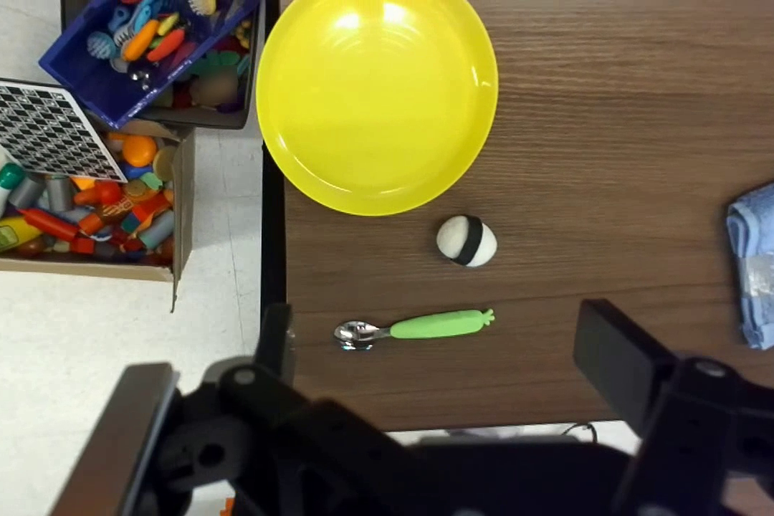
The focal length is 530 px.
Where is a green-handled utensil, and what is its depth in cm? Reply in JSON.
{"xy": [441, 325], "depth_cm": 48.3}
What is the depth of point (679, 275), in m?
0.492
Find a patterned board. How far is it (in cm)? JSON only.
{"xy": [31, 126], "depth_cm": 81.1}
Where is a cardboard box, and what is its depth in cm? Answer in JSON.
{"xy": [57, 266], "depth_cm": 95.8}
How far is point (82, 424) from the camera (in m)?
1.298
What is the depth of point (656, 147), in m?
0.438
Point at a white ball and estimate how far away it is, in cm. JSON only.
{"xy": [454, 237], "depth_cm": 42.3}
